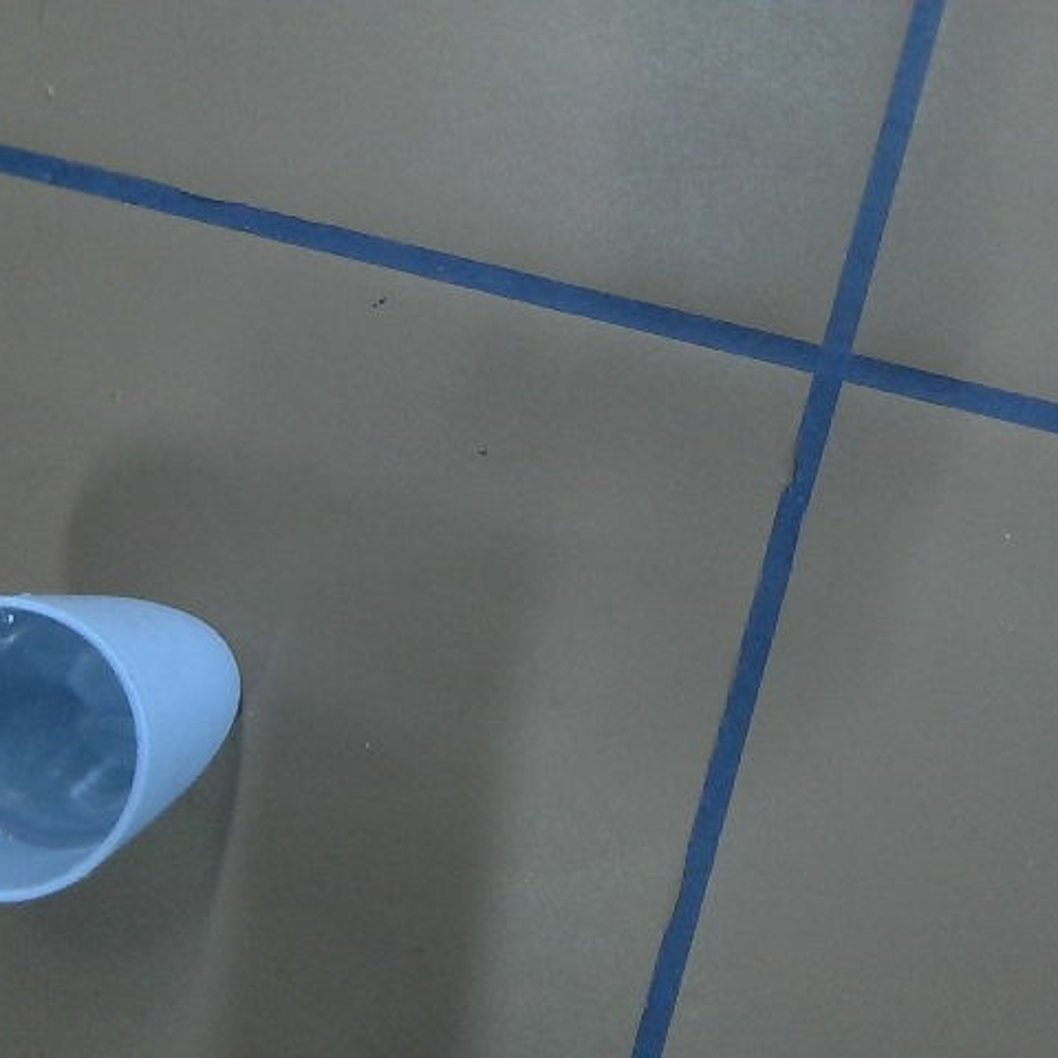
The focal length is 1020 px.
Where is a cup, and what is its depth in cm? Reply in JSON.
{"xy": [29, 726], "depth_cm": 33.1}
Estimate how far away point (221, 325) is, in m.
0.36
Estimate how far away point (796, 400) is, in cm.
35.4
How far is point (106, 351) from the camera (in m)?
0.37
